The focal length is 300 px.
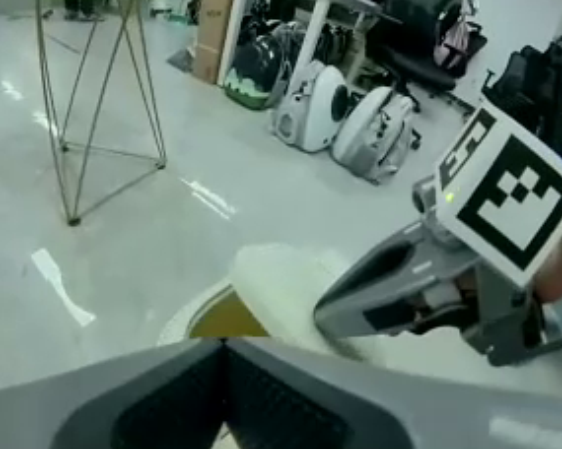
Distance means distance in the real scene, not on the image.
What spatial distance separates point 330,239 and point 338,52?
2438mm

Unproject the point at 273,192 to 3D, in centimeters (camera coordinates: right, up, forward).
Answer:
(-2.9, 12.8, 118.1)

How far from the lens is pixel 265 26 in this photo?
181.7 cm

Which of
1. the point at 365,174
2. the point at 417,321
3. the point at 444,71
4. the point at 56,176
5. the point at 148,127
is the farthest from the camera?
the point at 444,71

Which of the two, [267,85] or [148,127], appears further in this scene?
[267,85]

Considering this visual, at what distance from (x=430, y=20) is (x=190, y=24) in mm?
2393

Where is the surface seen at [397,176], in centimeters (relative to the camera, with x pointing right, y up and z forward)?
(64.6, 25.4, 163.3)

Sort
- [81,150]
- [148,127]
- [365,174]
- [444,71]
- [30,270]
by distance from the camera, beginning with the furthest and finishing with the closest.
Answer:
[444,71] → [365,174] → [148,127] → [81,150] → [30,270]

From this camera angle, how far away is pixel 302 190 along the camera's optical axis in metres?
1.257

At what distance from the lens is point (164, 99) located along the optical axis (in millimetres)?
1420

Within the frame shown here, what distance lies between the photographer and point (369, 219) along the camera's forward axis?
127.8 centimetres

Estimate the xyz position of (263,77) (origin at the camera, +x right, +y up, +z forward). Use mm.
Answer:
(-74, 797, 1502)

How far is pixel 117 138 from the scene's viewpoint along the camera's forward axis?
1080 millimetres

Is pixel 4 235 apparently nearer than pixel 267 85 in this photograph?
Yes

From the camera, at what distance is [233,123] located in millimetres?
1460

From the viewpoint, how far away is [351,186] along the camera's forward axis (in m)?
1.404

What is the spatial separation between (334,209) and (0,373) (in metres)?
1.202

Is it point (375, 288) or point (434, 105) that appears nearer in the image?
point (375, 288)

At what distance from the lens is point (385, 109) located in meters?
1.311

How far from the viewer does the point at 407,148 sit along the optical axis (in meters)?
1.482

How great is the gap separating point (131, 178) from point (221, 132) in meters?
0.549

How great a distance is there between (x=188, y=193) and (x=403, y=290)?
0.925m

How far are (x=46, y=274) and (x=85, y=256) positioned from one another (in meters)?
0.119
